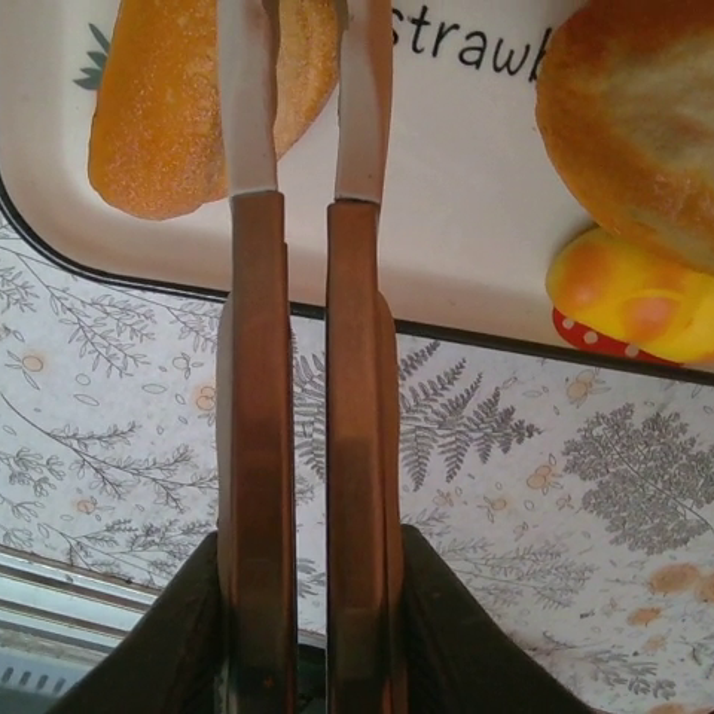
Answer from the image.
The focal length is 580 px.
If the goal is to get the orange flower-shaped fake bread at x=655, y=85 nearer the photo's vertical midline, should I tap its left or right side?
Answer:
right
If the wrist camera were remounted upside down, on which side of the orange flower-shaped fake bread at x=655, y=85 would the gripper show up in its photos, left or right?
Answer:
right
